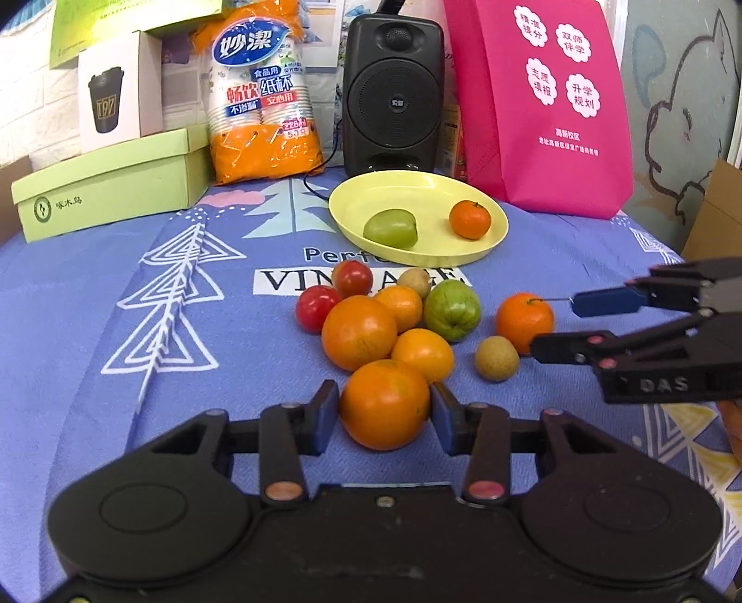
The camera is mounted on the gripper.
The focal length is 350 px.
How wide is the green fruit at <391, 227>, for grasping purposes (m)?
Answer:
about 0.045 metres
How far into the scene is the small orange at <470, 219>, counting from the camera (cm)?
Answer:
about 33.6 centimetres
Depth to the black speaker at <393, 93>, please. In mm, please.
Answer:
about 381 millimetres
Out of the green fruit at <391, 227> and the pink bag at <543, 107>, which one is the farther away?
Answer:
the pink bag
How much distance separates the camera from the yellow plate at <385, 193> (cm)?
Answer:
about 41.2 centimetres
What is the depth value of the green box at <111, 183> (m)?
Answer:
about 0.303 metres
